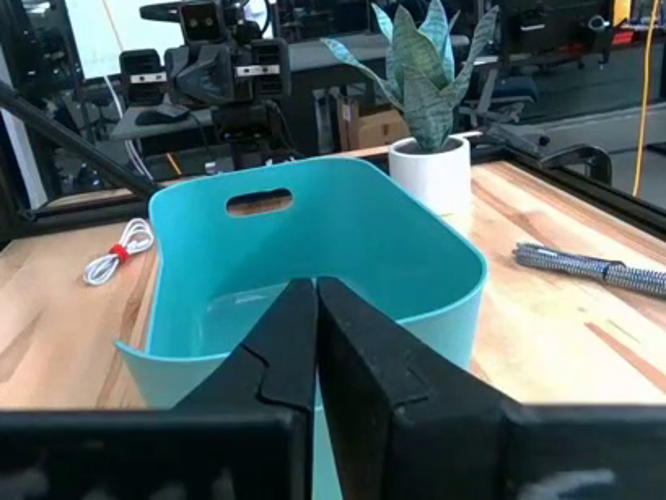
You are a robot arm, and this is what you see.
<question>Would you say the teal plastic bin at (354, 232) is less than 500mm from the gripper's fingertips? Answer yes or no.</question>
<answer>yes</answer>
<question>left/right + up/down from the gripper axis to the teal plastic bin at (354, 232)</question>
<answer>right: 60mm / down: 118mm</answer>
